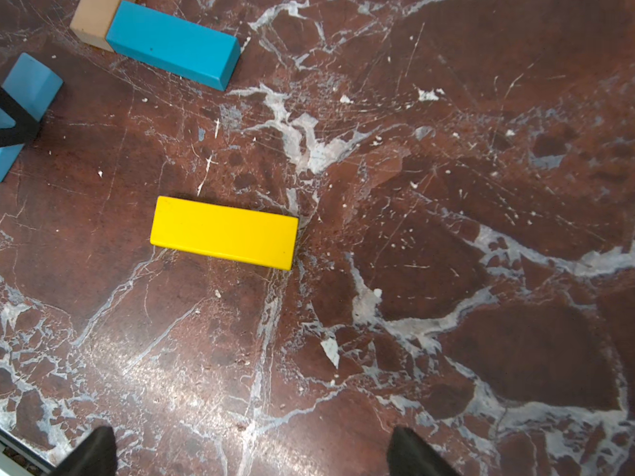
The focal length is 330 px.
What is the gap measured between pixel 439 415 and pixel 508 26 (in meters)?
0.225

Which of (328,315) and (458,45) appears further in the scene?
(458,45)

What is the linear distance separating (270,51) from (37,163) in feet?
0.611

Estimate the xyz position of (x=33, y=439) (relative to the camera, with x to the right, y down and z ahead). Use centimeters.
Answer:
(-19.3, 12.9, 18.5)

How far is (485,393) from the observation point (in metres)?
0.207

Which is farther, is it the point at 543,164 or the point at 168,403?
the point at 543,164

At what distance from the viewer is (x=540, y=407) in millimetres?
208

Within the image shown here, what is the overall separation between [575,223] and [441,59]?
120 millimetres

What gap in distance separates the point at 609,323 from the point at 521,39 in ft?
0.538

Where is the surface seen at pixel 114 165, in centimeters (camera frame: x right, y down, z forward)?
(-14.5, -4.9, 21.2)

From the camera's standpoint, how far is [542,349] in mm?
212

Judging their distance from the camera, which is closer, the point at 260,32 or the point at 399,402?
the point at 399,402

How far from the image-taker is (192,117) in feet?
0.719

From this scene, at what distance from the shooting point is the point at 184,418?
0.194 m

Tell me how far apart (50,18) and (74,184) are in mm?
128

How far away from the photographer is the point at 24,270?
0.652ft

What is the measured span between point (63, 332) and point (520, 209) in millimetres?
302

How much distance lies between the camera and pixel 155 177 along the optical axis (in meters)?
0.212

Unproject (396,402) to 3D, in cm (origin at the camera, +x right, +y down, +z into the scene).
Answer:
(4.5, 9.1, 20.3)

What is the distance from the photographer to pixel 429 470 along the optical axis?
0.080m

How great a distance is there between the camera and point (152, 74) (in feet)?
0.727
